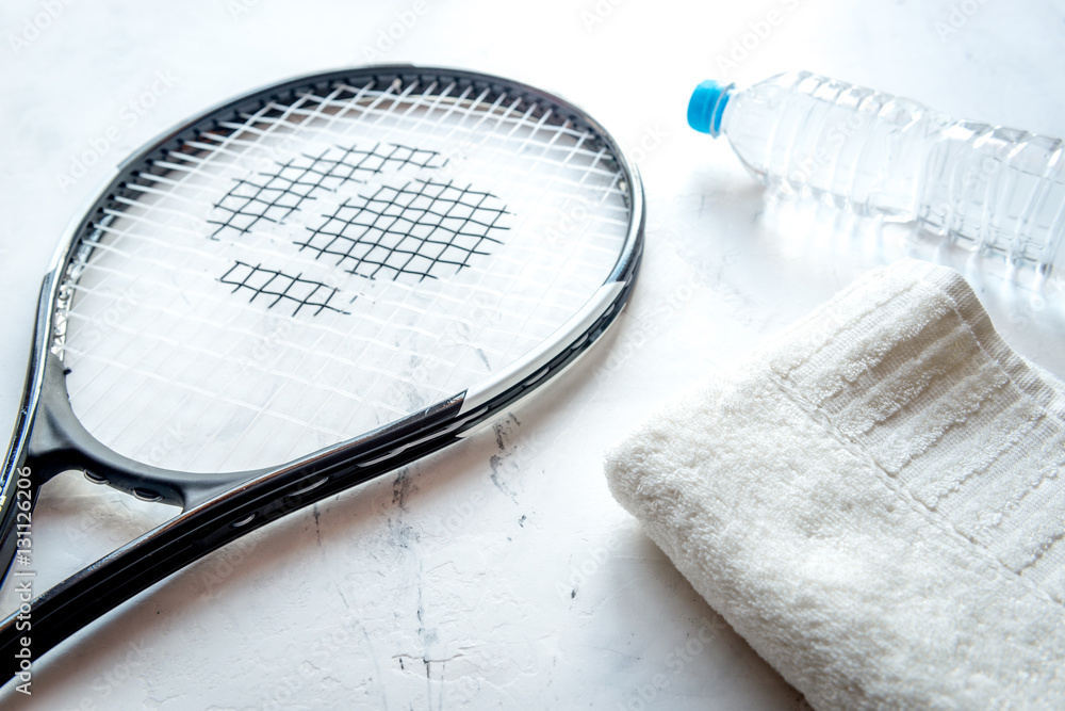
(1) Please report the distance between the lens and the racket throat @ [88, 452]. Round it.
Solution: I'd say 58 centimeters.
